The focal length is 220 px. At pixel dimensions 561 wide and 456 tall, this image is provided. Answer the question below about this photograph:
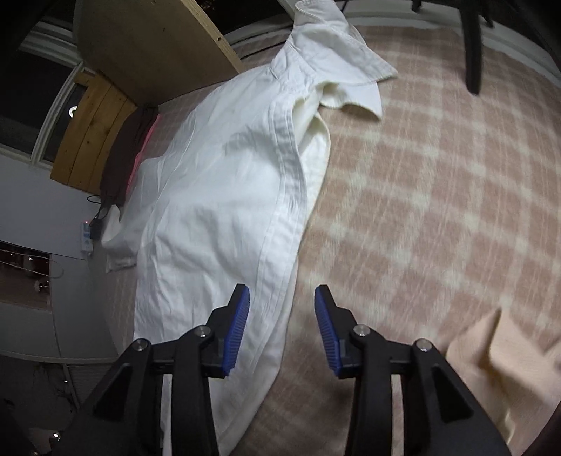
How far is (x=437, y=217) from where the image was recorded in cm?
12.0

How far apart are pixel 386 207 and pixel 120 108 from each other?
854 mm

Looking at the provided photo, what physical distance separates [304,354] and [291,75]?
0.836ft

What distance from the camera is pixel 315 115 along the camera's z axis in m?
0.165

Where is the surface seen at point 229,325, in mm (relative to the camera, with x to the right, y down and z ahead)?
(-21, 38, 84)

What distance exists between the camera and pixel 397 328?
121 mm

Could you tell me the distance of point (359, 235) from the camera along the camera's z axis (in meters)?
0.149

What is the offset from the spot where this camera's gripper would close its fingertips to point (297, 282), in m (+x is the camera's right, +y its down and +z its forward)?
(0.012, 0.002, 0.039)

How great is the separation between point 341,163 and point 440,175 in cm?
8.2

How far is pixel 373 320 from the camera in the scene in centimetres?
13.1

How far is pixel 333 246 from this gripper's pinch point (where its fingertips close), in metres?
0.056

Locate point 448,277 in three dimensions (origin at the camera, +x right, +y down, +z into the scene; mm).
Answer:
(112, 28, 109)

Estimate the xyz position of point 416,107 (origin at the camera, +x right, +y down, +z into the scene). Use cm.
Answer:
(11.8, -11.0, 13.4)

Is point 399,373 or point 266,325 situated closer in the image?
point 399,373

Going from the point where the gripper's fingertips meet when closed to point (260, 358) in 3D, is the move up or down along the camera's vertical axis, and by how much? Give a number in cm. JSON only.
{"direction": "down", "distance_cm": 6.3}

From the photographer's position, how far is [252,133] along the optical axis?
0.179 meters

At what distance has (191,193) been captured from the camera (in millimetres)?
204

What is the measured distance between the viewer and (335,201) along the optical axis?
16.3 centimetres

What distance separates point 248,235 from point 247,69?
288mm

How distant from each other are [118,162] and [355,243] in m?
0.578

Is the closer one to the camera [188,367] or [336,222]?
[188,367]

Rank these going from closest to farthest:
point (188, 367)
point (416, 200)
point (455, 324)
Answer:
point (188, 367)
point (455, 324)
point (416, 200)

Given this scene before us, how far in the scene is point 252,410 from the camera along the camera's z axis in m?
0.146

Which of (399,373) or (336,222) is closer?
(399,373)

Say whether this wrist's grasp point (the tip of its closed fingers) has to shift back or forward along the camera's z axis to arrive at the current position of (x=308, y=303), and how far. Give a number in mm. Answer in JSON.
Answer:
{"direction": "forward", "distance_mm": 30}

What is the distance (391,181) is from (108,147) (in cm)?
84.5

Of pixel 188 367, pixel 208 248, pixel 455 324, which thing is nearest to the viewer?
pixel 188 367
